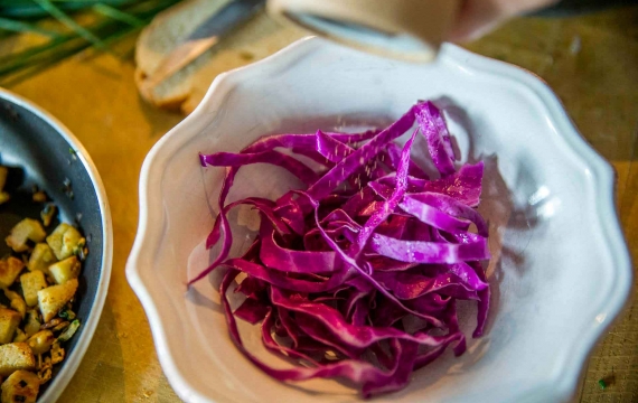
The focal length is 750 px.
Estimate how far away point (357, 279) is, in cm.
33.3
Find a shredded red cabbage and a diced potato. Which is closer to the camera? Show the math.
Shredded red cabbage: at (358, 254), depth ≈ 33.2 cm
Diced potato: at (55, 298), depth ≈ 36.8 cm
Compare the depths: 33.2 < 36.8
Closer to the camera: shredded red cabbage
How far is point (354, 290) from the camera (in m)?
0.340
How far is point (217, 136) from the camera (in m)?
0.348
